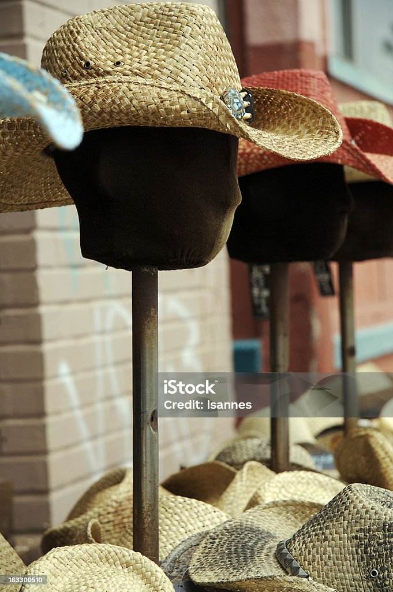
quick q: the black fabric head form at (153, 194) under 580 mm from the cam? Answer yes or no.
no
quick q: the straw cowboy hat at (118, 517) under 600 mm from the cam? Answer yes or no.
no
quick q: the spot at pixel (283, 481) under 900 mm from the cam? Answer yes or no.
no
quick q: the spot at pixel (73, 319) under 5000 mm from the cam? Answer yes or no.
yes
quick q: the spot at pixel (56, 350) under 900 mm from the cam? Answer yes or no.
no
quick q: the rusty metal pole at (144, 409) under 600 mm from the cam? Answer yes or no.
no
